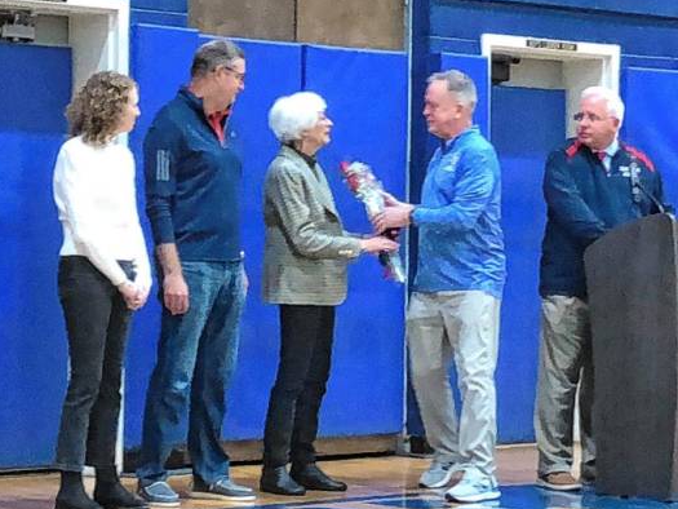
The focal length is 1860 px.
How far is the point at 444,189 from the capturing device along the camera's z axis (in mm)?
7639

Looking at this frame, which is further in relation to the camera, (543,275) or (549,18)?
(549,18)

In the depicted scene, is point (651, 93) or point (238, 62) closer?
point (238, 62)

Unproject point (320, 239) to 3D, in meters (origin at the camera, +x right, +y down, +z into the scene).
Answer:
(-0.07, -0.06, 7.56)

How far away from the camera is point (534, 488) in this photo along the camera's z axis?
26.4ft

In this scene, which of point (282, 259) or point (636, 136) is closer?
point (282, 259)

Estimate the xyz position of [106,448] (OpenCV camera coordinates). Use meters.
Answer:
(-0.88, 0.74, 7.05)

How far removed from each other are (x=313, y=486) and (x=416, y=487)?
1.56 ft

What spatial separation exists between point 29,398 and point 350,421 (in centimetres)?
168

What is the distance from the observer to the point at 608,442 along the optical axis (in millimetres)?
7722

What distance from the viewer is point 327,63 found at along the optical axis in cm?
892

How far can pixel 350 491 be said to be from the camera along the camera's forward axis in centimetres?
791

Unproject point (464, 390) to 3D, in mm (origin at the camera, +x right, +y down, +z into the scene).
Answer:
(517, 562, 7654)

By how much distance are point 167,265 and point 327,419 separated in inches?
82.9

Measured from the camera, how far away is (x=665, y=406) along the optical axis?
295 inches

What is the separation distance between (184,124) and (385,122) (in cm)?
206

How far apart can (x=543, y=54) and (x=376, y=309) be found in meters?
1.79

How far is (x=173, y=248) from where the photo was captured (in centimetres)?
713

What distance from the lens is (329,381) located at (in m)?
8.98

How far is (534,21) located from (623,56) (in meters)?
0.66

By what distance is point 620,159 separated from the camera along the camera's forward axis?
8.07m
